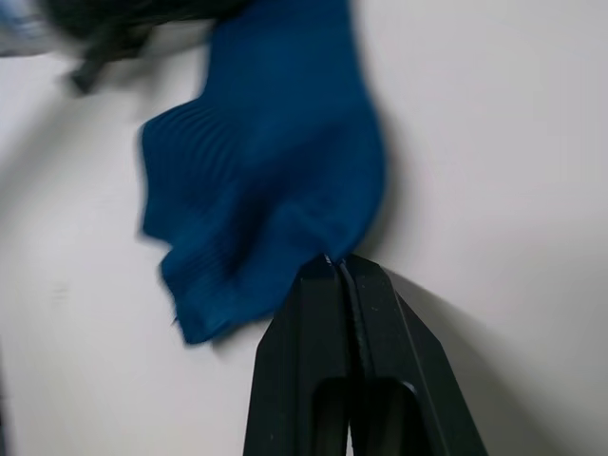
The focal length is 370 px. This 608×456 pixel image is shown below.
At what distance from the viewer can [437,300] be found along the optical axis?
0.293 feet

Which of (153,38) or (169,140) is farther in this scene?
(153,38)

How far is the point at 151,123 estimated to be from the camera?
14.4cm

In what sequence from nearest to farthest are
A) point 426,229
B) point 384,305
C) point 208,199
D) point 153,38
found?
point 384,305, point 426,229, point 208,199, point 153,38

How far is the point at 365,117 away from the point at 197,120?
66mm

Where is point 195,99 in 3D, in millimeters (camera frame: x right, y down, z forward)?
(-46, -55, 157)

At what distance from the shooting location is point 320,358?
2.38 inches

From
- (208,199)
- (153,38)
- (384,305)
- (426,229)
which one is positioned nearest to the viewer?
(384,305)

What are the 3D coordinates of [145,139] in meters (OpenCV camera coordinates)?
(-0.061, -0.034, 0.142)

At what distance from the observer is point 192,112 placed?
144mm

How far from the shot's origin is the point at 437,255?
0.09m

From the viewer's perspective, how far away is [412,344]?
0.210 feet

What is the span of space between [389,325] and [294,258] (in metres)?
0.04

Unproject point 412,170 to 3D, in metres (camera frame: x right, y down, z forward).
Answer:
(0.030, -0.016, 0.101)

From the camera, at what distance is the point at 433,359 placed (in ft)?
0.21

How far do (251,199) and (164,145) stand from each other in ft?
0.16

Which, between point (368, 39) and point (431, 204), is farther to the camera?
point (368, 39)

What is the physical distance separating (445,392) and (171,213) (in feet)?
0.35

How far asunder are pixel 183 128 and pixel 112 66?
0.367ft

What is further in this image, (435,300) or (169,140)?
(169,140)

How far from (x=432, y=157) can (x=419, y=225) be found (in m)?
0.02

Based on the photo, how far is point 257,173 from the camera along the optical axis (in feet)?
0.37

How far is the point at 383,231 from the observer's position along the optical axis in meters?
0.10
